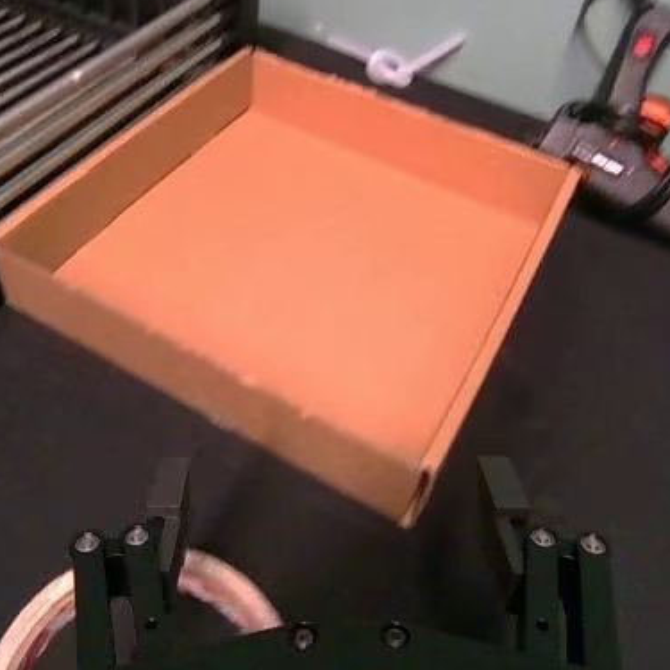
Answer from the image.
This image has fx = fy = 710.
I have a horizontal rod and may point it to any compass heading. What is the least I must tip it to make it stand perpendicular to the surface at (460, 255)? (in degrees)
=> 89°.
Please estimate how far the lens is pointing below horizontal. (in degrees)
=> 50°.
